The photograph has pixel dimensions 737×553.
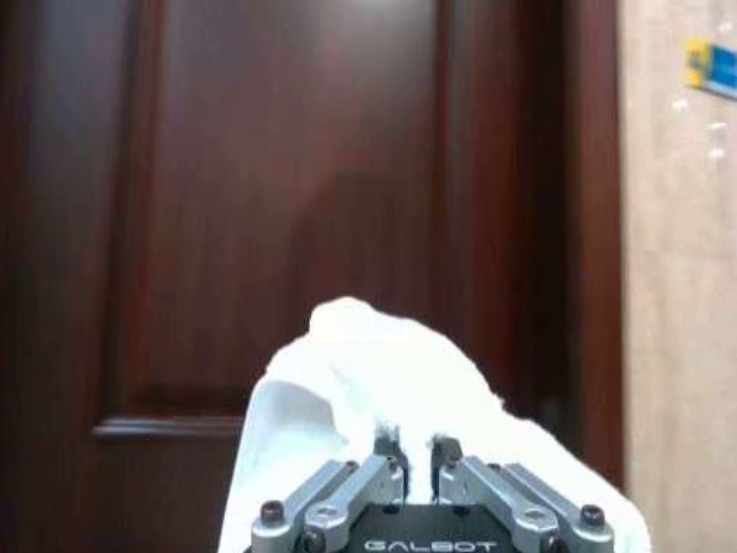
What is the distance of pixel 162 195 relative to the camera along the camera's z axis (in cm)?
63.1

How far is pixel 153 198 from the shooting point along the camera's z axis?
2.062 ft

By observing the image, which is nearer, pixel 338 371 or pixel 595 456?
pixel 338 371

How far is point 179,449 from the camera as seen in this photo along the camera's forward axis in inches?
23.85

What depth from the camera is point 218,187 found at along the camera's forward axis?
0.65m

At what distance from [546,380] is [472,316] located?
0.13 metres

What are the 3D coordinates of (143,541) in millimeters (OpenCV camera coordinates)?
(-276, 244, 586)

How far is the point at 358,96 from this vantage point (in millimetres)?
706

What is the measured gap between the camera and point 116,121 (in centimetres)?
62.6

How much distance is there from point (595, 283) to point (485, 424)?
0.47m

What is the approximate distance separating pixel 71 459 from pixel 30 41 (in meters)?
0.38

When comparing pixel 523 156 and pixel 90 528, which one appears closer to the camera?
pixel 90 528

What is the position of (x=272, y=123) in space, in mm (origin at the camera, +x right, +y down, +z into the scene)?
(-134, -159, 674)

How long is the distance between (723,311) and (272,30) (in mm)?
752

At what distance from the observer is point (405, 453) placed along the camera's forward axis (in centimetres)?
20.4

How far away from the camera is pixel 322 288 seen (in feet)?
2.19

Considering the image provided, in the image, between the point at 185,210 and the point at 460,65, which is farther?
the point at 460,65

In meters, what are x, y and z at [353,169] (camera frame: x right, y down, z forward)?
(-0.023, -0.116, 0.695)

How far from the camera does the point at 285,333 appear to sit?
0.65 m

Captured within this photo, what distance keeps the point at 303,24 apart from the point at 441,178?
26.1 cm

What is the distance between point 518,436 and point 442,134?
55.3 centimetres

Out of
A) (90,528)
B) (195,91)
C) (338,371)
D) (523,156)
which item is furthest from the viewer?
(523,156)

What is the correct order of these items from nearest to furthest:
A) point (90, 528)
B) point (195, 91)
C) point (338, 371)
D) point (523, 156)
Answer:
point (338, 371) < point (90, 528) < point (195, 91) < point (523, 156)
